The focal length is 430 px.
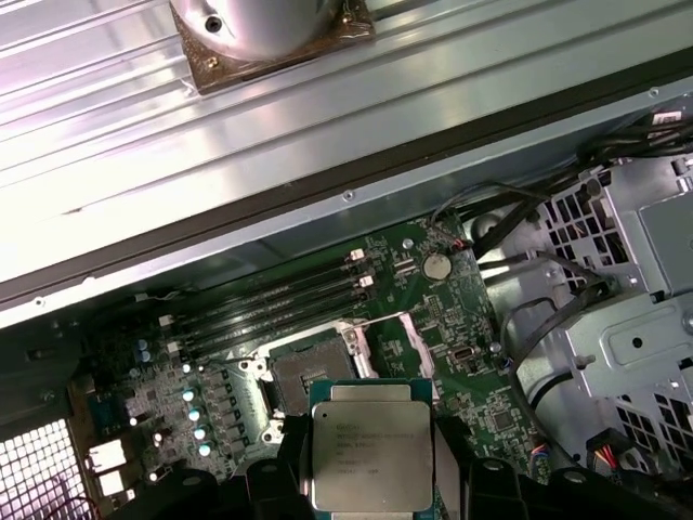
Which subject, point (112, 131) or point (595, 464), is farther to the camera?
point (112, 131)

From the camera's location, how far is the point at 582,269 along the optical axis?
11.50 inches

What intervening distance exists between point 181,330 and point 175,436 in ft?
0.260

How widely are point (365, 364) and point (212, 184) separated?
0.196m

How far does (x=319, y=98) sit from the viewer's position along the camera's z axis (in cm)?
36.8

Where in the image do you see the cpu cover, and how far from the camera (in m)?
(418, 345), 0.318 m

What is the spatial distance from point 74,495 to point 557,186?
38.6 centimetres

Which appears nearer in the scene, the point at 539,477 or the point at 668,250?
the point at 668,250

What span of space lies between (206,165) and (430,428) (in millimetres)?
299

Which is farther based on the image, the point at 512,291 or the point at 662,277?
the point at 512,291

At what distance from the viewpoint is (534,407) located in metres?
0.316

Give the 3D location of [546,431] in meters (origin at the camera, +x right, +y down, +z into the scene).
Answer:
(0.143, 0.119, 0.305)

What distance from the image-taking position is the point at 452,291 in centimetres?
32.3

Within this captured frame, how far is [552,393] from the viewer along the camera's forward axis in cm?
32.6

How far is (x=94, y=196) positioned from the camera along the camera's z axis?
1.197 feet

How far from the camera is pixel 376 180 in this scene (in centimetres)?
18.0

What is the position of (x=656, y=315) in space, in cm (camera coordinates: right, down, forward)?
(17.4, 2.8, 23.8)

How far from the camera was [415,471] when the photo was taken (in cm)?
14.7
